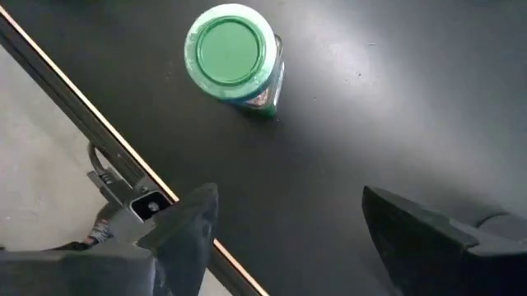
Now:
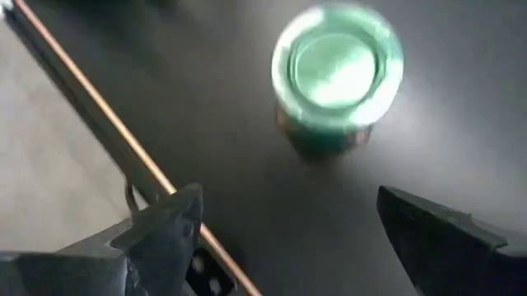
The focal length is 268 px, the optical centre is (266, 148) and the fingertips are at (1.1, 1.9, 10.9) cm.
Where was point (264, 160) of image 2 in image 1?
[212, 123]
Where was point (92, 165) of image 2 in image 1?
[56, 131]
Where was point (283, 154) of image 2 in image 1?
[227, 116]
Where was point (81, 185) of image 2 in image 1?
[48, 151]
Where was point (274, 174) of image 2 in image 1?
[221, 134]
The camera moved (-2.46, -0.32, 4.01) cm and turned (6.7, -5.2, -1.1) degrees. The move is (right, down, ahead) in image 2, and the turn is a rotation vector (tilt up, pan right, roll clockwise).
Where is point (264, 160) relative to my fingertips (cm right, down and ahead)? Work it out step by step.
Match in image 1: (212, 123)
Lens distortion: small
Corrected for the turn = (212, 123) rotated by (-6.7, 5.2, 1.1) degrees = (237, 154)
Shift in x = 237 - 264 = -27 px
Pixels from centre = 237 - 266 = -29 px
Depth = (focal length · move right - pixels from centre · move ahead) / shift = (268 · (-2.46) - (-29) · 4.01) / (-27) = (-659.28 - (-116.29)) / (-27) = -542.99 / (-27) = 20.1 cm
Right of the camera = (x - centre x) · depth / focal length = (264 - 266) · 20.1 / 268 = -0.2 cm
Down from the camera = (y - centre y) · depth / focal length = (160 - 148) · 20.1 / 268 = 0.9 cm
From the fingertips = (right, down, depth) - fingertips = (-0.2, 0.9, 20.1) - (1.1, 1.9, 10.9) = (-1.3, -1.0, 9.2) cm
Between the fingers? no
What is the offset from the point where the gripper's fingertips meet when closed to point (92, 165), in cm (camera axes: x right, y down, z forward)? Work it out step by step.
Match in image 1: (56, 131)
Lens distortion: small
Corrected for the turn = (56, 131) rotated by (-6.7, 5.2, 1.1) degrees = (93, 159)
Shift in y = 159 - 165 = -6 px, too small to triangulate
Depth ≈ 22.7 cm
Right of the camera ≈ -14.9 cm
Down from the camera ≈ 1.5 cm
From the fingertips = (right, down, depth) - fingertips = (-14.9, 1.5, 22.7) - (1.1, 1.9, 10.9) = (-16.0, -0.4, 11.8) cm
Between the fingers? no
